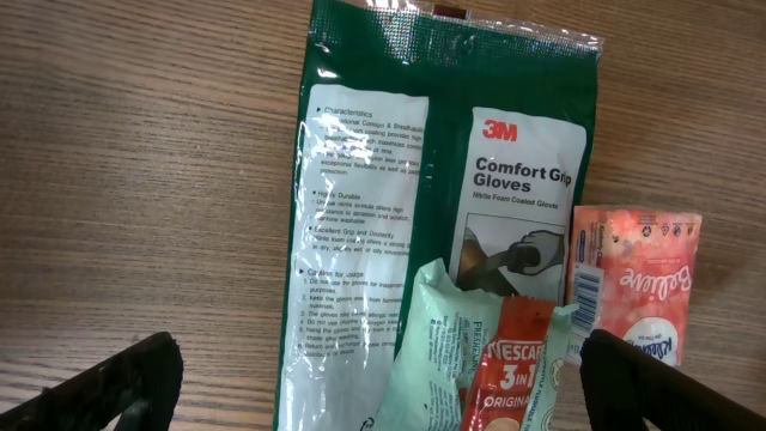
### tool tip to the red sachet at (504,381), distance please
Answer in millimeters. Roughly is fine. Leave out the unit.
59

